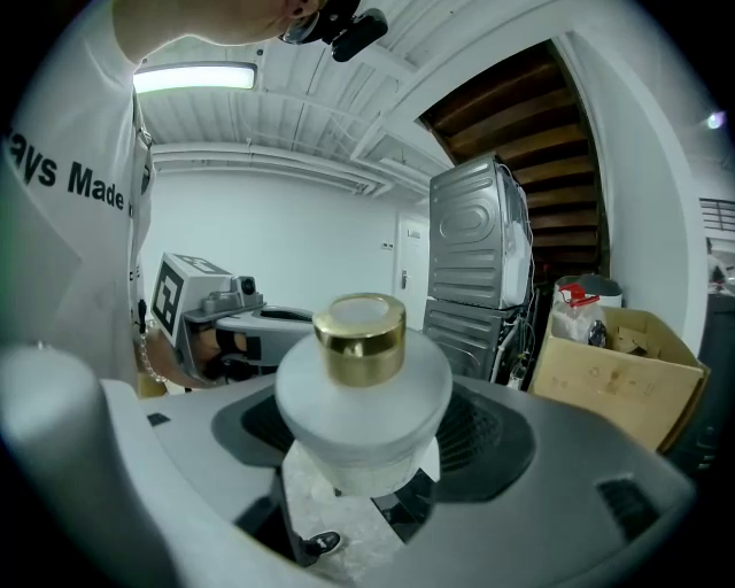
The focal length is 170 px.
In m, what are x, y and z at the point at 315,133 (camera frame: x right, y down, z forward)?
(-0.596, -1.767, 1.494)

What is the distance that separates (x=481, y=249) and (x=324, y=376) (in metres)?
0.996

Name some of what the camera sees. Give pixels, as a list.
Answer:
- gold cap [360, 334]

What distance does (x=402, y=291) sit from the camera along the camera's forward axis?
9.551ft

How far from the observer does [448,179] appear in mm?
928

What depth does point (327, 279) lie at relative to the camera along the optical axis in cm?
229.0

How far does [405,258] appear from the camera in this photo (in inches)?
112.94

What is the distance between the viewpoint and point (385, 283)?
2732 millimetres

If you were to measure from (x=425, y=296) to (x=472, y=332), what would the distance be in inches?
93.38

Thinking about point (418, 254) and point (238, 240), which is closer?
point (238, 240)

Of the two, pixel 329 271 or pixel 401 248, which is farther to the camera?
pixel 401 248

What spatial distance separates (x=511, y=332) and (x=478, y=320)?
0.188 meters

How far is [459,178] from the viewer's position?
2.824 ft

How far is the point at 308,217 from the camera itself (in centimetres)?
206.7

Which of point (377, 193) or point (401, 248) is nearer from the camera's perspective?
point (377, 193)

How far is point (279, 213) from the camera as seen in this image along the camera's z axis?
189.5 centimetres

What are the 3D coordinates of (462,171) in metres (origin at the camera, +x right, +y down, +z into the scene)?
(0.556, -0.717, 0.840)

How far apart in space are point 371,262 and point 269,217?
151.4cm
